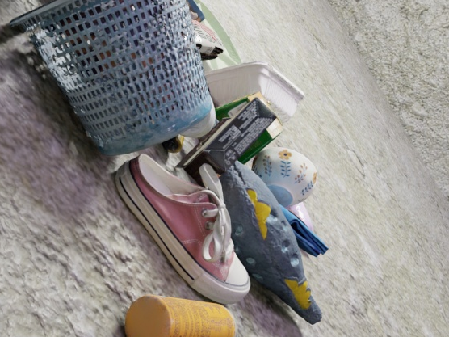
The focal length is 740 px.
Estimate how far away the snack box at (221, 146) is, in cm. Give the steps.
Edge pixels: (191, 177), (266, 104)
True size parallel to the image plane ≈ 14.5 cm
Apparent size = sqrt((266 - 191)^2 + (177 - 104)^2) = 105 px
Distance = focal length * true size / apparent size = 740 * 14.5 / 105 = 102.2 cm
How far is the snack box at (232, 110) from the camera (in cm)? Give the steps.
Edge pixels: (225, 104), (253, 158)
True size parallel to the image plane ≈ 9.9 cm
Apparent size = sqrt((253 - 225)^2 + (158 - 104)^2) = 61 px
Distance = focal length * true size / apparent size = 740 * 9.9 / 61 = 120.1 cm
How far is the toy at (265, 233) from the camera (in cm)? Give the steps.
Edge pixels: (235, 161), (313, 324)
True size parallel to the image plane ≈ 26.4 cm
Apparent size = sqrt((313 - 235)^2 + (324 - 161)^2) = 181 px
Distance = focal length * true size / apparent size = 740 * 26.4 / 181 = 107.9 cm
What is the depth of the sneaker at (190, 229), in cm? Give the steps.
Edge pixels: (140, 154), (246, 295)
True size parallel to the image plane ≈ 22.0 cm
Apparent size = sqrt((246 - 140)^2 + (295 - 154)^2) = 176 px
Distance = focal length * true size / apparent size = 740 * 22.0 / 176 = 92.5 cm
